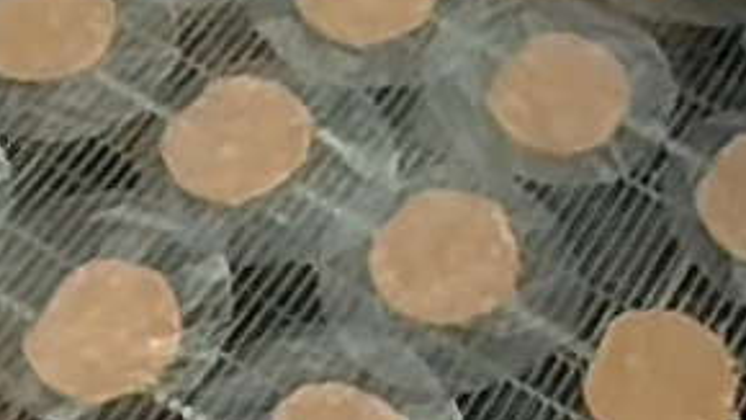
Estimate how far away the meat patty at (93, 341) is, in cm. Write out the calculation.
Endpoints: (23, 340), (181, 340)
Physical size ≈ 7.1 cm
Apparent size = 181 - 23 = 158 px
Focal length ≈ 1470 px
Depth = focal length × physical size / apparent size = 1470 × 7.1 / 158 = 66.1 cm
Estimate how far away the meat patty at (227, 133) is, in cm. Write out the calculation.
Endpoints: (159, 141), (313, 141)
Physical size ≈ 7.5 cm
Apparent size = 313 - 159 = 154 px
Depth = focal length × physical size / apparent size = 1470 × 7.5 / 154 = 71.6 cm
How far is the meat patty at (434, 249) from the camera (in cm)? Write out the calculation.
Endpoints: (367, 258), (520, 258)
Physical size ≈ 7.2 cm
Apparent size = 520 - 367 = 153 px
Depth = focal length × physical size / apparent size = 1470 × 7.2 / 153 = 69.2 cm
